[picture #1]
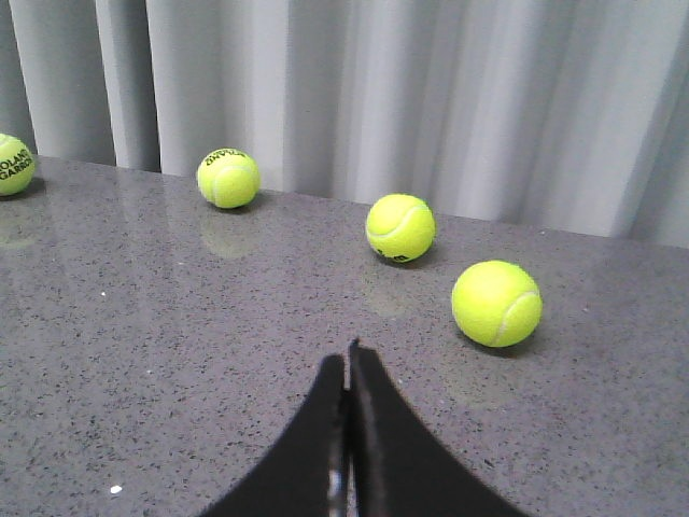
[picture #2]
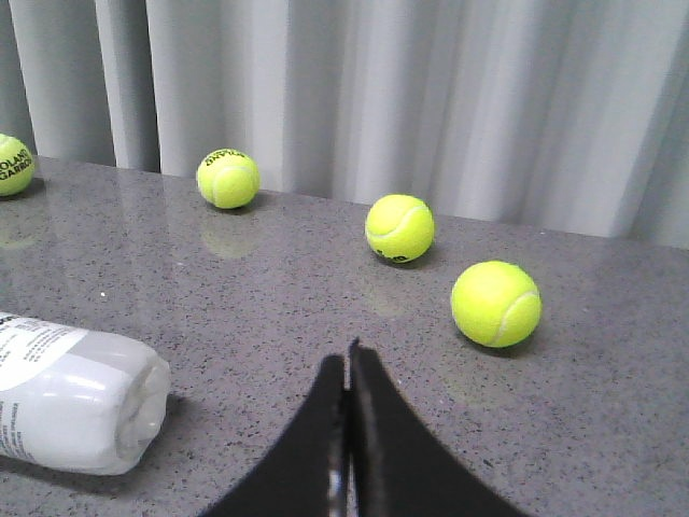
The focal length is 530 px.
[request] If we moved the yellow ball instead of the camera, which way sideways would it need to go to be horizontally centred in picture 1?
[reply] Left
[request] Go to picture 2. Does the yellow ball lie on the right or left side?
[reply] Right
